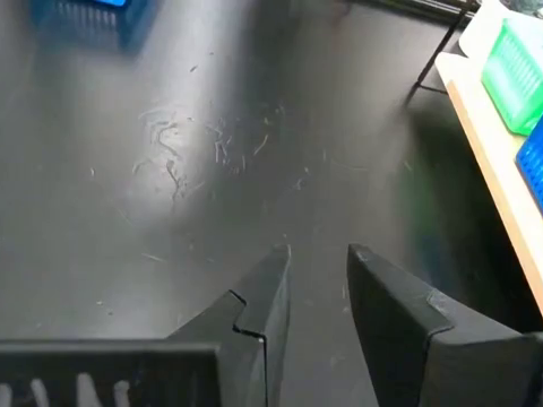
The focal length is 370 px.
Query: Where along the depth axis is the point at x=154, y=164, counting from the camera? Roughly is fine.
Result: 278 mm
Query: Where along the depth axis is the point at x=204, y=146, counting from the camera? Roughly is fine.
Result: 299 mm
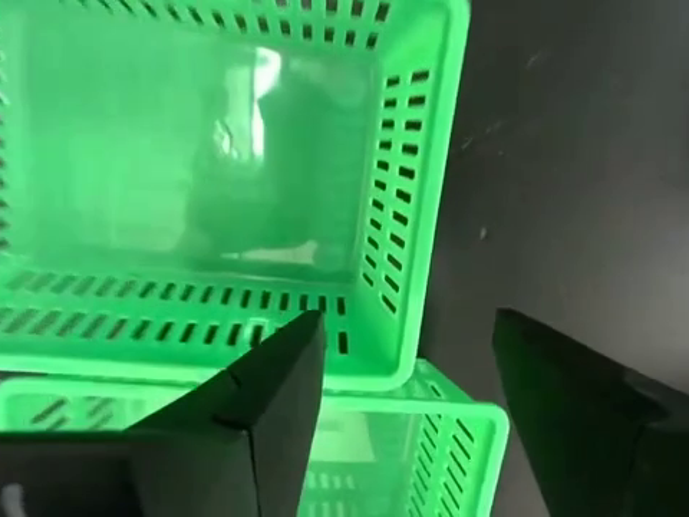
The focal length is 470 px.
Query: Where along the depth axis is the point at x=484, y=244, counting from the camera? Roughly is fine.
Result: 189 mm
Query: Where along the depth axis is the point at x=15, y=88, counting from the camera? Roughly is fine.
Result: 169 mm
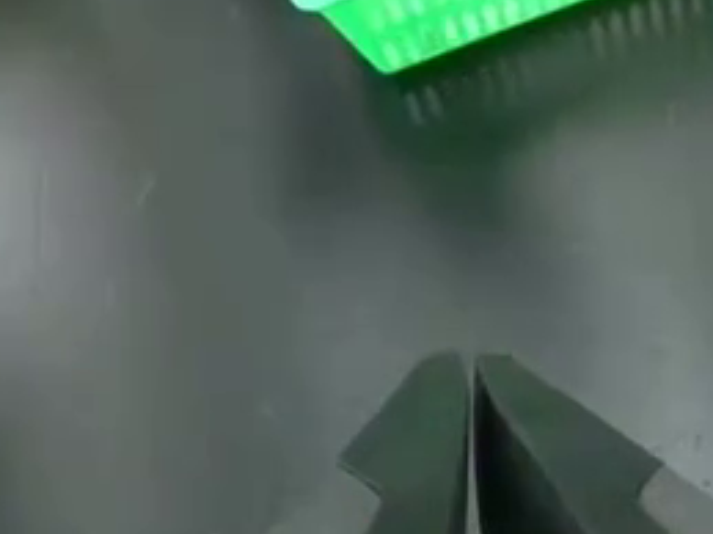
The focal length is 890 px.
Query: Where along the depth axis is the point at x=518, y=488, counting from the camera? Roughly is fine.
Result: 80 mm
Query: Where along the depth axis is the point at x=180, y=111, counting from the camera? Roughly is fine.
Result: 334 mm
